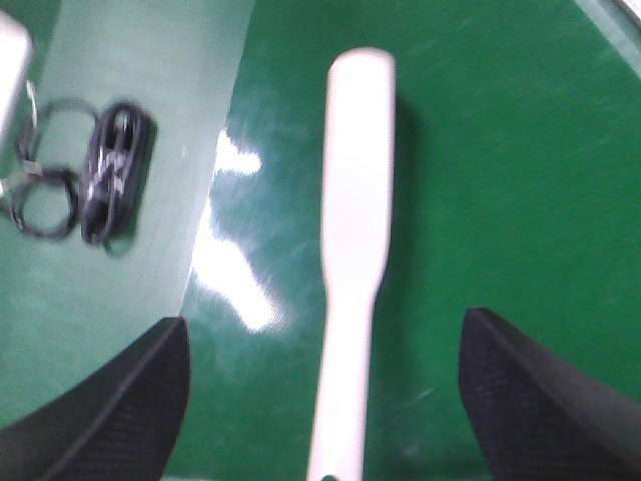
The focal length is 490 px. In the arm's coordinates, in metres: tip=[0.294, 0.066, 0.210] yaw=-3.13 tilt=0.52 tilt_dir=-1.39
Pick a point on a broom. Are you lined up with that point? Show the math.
Broom: at (356, 180)
Spot straight below the gripper: (341, 320)
Error right in the image ≈ 0.007 m
Error up in the image ≈ 0.077 m
Image right, in the arm's axes = (cos(yaw), sin(yaw)) = (cos(-3.13), sin(-3.13)) = (-1.000, -0.012)
Image up, in the arm's axes = (-sin(yaw), cos(yaw)) = (0.012, -1.000)
Move = error right × image right + error up × image up = 0.007 × (-1.000, -0.012) + 0.077 × (0.012, -1.000) = (-0.006, -0.077) m
New position = tip + move = (0.294, 0.066) + (-0.006, -0.077) = (0.288, -0.011) m
Distance to move = √((-0.006)² + (-0.077)²) = 0.077 m
Lined up (within 0.02 m)? 0.077 ≥ 0.02, so no
